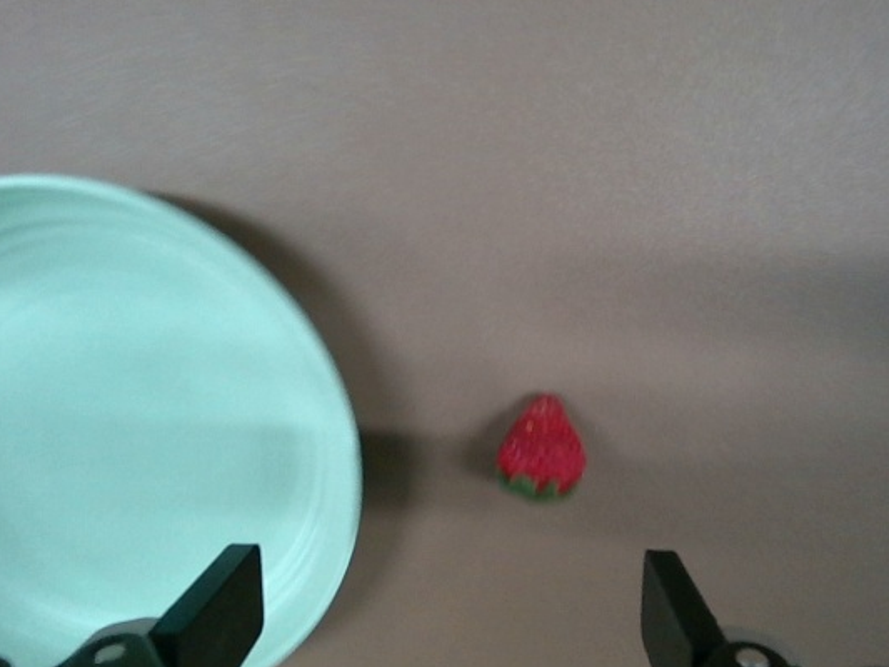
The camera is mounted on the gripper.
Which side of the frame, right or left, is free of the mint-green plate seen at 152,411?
right
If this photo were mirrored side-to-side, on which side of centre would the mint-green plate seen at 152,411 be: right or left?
right
